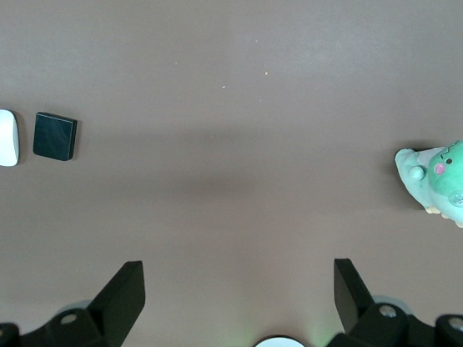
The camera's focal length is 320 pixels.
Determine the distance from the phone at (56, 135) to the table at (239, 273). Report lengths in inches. 18.1 in
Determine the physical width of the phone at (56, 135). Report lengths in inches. 3.0 in
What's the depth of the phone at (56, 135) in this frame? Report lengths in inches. 24.4 in
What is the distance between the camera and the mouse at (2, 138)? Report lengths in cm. 62.2 cm
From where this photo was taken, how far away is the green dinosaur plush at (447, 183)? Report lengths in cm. 46.0 cm
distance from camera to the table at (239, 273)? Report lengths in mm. 680 mm
